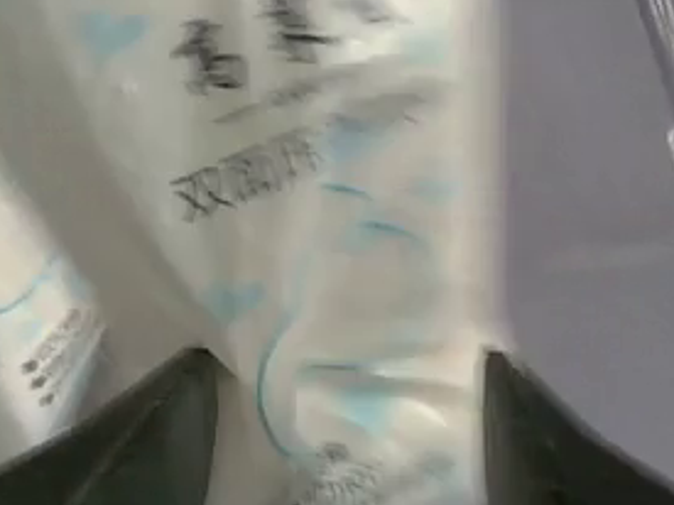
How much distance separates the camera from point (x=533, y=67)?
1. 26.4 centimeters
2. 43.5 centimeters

1.

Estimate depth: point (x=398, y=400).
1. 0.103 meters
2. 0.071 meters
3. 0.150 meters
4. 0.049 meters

3.

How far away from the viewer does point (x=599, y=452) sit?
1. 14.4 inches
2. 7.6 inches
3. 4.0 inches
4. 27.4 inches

3.

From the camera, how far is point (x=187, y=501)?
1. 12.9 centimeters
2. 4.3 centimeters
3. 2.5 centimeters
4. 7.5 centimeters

1.

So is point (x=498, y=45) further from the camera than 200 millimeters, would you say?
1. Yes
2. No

1.

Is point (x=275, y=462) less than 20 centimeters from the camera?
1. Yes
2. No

1.

